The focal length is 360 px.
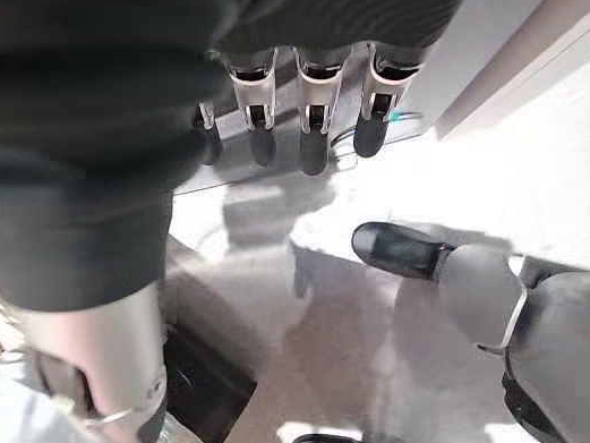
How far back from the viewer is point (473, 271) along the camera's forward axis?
1.048 ft

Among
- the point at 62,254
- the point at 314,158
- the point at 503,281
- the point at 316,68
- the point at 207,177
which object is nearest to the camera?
the point at 62,254

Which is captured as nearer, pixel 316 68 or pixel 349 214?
pixel 316 68

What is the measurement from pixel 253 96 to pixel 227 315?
480 millimetres

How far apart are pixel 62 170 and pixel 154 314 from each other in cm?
3.6

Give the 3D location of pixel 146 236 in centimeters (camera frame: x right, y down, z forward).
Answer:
(-2.7, 0.3, 6.4)

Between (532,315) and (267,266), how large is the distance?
0.392 metres

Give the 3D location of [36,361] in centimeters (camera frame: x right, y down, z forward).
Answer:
(-5.0, 2.7, 6.4)

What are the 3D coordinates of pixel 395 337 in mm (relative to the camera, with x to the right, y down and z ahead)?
(156, 180, 555)

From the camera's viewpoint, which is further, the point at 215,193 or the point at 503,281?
the point at 215,193

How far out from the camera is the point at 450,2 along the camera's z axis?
0.249 ft

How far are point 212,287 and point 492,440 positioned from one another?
1.600 ft

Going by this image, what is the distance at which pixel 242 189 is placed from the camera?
0.587m

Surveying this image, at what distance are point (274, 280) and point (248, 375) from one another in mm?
162

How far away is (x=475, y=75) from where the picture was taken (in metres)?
0.368

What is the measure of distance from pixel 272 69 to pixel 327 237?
1.456ft

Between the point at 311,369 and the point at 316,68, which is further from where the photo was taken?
the point at 311,369

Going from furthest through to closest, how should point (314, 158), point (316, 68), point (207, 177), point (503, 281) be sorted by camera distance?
point (207, 177), point (503, 281), point (314, 158), point (316, 68)

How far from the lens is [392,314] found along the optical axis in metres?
0.558

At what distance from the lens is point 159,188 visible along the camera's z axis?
2.38 inches

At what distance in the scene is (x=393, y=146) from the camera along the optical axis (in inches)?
22.65

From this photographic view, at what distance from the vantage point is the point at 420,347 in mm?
552

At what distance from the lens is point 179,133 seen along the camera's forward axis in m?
0.062
